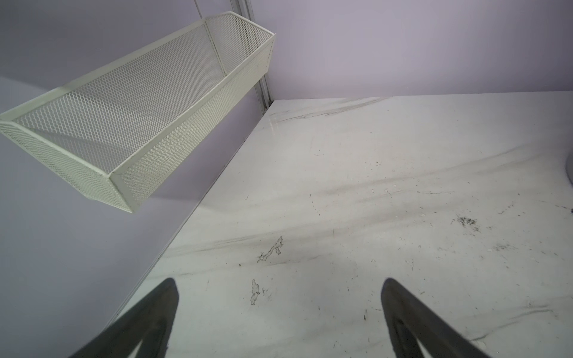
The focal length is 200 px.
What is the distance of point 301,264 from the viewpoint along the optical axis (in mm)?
265

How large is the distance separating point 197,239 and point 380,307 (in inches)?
10.74

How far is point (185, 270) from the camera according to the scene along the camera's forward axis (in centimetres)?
30.0

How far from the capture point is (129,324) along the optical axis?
6.6 cm

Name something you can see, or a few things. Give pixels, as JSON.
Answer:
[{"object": "two-tier white mesh shelf", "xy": [139, 108]}]

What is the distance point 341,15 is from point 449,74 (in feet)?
0.847

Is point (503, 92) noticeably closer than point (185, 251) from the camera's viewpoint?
No

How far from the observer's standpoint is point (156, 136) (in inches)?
7.06

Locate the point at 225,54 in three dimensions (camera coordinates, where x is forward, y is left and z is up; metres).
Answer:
(0.394, 0.109, 0.223)

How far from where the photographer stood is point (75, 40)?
0.774ft

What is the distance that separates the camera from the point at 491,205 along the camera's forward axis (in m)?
0.257

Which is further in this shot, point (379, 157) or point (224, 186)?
point (224, 186)

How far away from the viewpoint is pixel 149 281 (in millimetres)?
303

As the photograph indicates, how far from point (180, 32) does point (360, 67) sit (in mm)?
389

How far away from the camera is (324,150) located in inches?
15.88

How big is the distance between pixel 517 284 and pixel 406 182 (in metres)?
0.149

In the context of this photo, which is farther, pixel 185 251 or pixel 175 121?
pixel 185 251

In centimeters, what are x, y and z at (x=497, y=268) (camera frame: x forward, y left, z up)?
(21.3, -23.0, -9.1)
